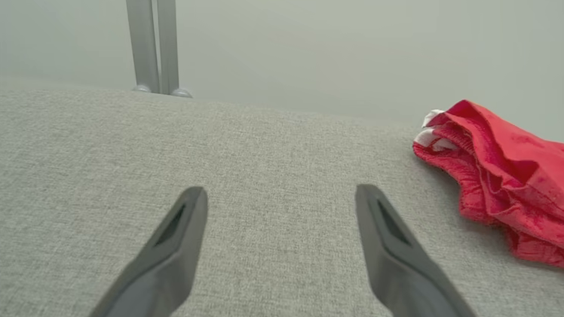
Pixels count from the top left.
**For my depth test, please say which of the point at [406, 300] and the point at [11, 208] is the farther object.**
The point at [11, 208]

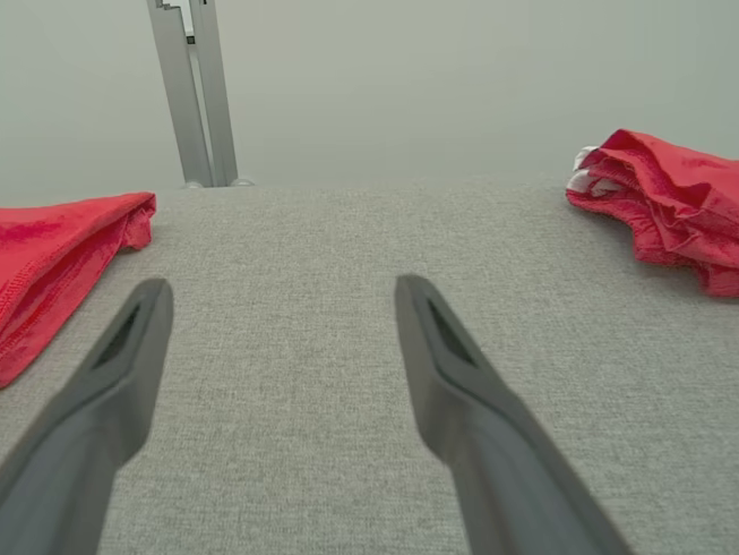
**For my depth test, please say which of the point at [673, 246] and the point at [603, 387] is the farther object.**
The point at [673, 246]

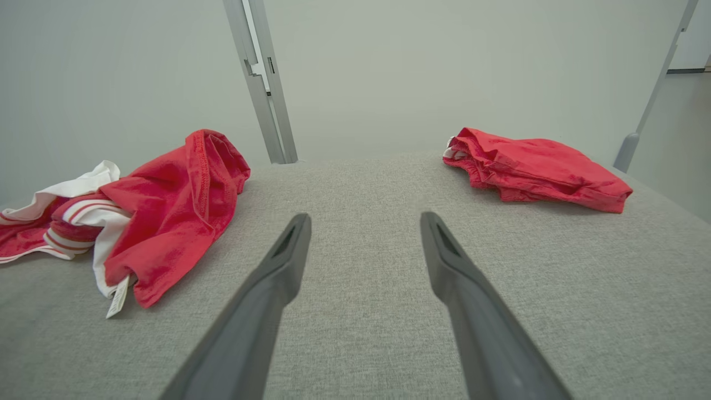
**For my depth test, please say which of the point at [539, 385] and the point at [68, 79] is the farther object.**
The point at [68, 79]

